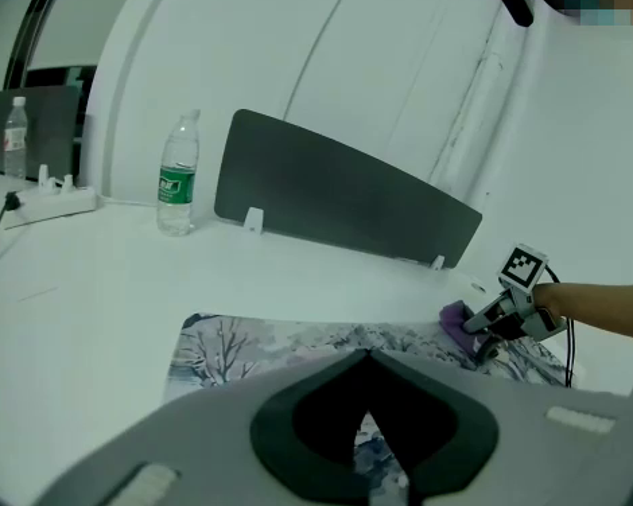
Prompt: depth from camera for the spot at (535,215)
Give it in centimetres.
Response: Around 48.7 centimeters

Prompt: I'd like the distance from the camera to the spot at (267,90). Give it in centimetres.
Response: Around 44.3 centimeters

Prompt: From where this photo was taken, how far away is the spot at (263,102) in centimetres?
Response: Around 45.7 centimeters

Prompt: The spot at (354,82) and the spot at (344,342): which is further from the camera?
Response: The spot at (354,82)

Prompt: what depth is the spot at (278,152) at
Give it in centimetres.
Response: Around 41.4 centimeters

